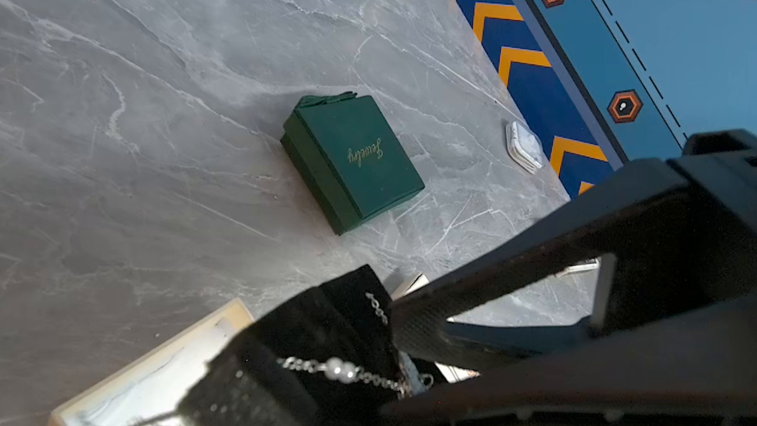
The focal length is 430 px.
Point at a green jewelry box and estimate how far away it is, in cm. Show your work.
Location: (349, 157)
Endpoints: (311, 96), (382, 212)
Size in pixels = √((382 − 311)² + (212 − 96)²) = 136 px
Real size ≈ 9.5 cm
Distance from the camera = focal length × real size ÷ size in pixels = 430 × 9.5 ÷ 136 = 30.0 cm
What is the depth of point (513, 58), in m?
0.701
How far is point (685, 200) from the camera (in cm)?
10.5
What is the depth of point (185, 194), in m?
0.257
